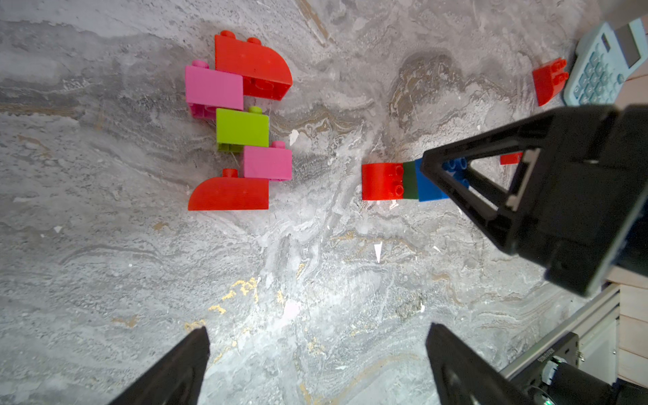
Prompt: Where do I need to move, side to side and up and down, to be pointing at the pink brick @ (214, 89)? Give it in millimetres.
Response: left 63 millimeters / up 86 millimeters

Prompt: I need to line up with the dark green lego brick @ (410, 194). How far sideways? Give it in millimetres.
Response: right 83 millimeters

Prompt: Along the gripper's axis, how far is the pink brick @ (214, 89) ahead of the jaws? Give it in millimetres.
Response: approximately 92 millimeters

